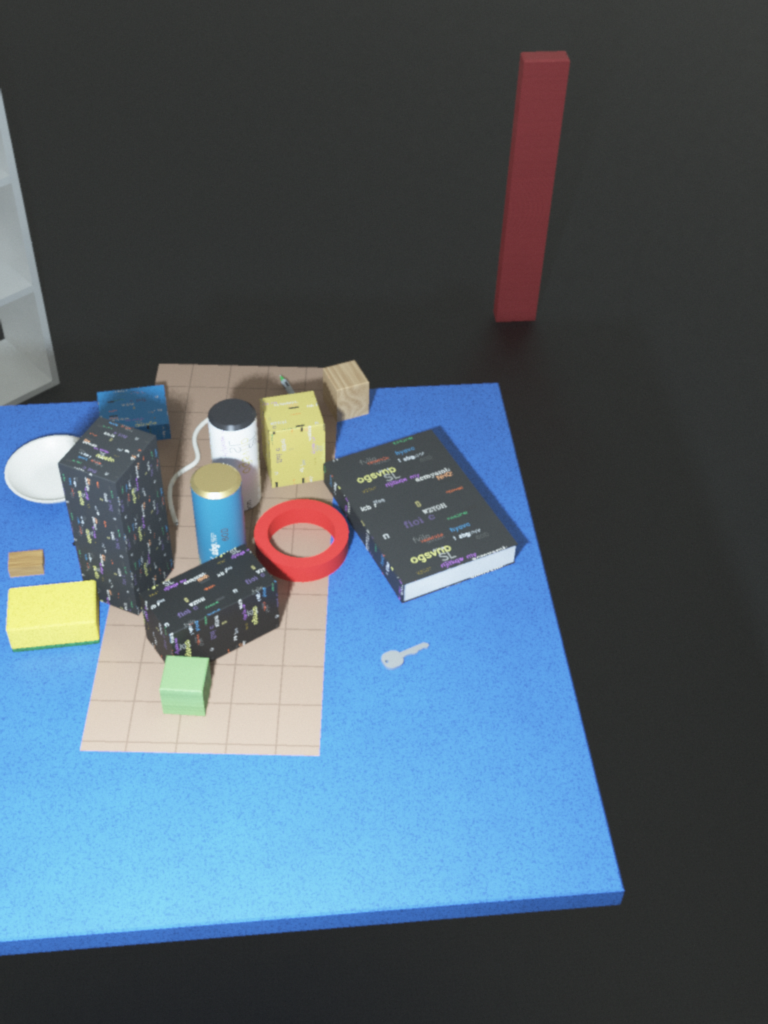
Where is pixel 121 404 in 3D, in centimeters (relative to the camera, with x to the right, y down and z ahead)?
(-32.1, -13.1, 158.2)

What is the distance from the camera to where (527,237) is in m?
2.989

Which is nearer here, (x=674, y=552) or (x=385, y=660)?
(x=385, y=660)

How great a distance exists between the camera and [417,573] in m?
1.395

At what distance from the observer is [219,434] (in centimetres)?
140.7

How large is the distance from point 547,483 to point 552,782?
1.565 m

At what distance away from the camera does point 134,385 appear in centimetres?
296.4

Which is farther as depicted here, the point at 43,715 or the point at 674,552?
the point at 674,552

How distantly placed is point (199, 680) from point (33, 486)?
0.382 m

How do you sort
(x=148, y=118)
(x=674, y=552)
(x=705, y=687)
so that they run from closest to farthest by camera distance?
(x=705, y=687) → (x=674, y=552) → (x=148, y=118)

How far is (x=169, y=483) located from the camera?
1.519 m

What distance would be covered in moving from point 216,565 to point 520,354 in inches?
73.14

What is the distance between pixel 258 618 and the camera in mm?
1345

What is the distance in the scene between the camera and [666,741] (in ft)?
7.610

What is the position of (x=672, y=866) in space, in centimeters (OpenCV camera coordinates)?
(47.8, 58.8, 214.7)

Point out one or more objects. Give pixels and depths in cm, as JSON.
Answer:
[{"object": "book", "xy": [418, 515], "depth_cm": 145.6}, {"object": "block", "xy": [26, 563], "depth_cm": 141.4}]

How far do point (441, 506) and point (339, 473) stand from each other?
0.417ft

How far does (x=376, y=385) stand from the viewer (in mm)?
2985
